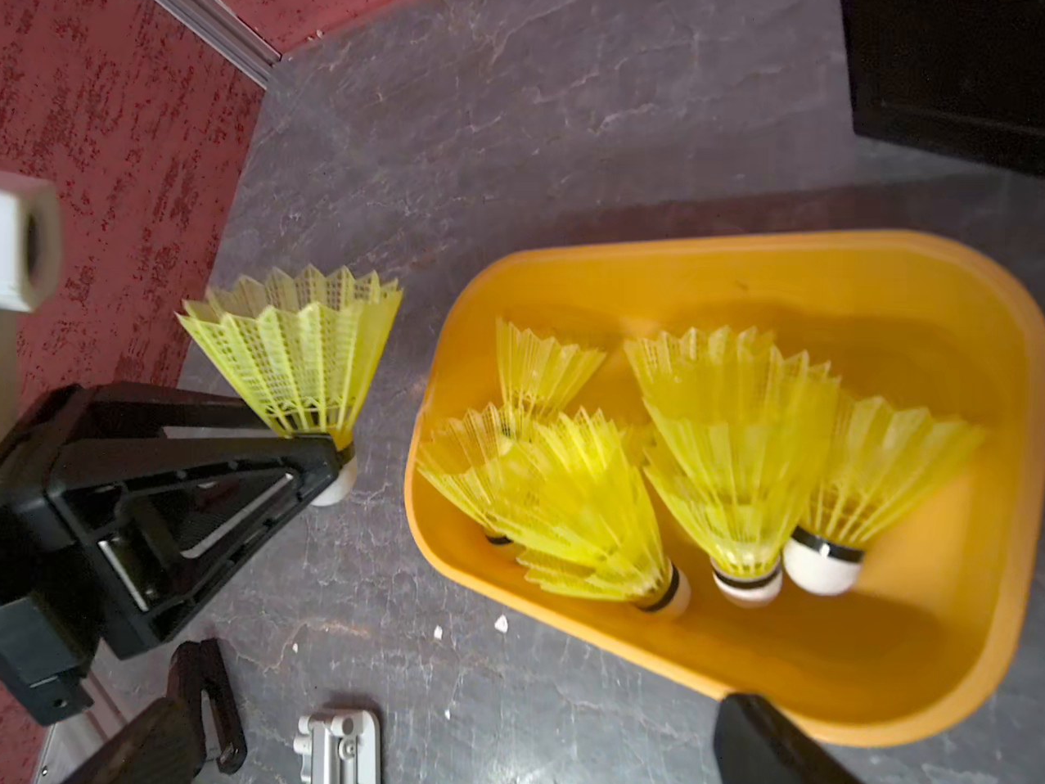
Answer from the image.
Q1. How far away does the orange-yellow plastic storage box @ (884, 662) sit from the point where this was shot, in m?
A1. About 0.212 meters from the camera.

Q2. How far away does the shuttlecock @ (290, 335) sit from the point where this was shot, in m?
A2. About 0.170 meters from the camera.

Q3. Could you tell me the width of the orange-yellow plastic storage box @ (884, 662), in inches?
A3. That'd be about 6.4 inches.

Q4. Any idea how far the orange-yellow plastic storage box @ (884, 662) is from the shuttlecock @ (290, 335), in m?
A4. I'd say 0.247 meters.

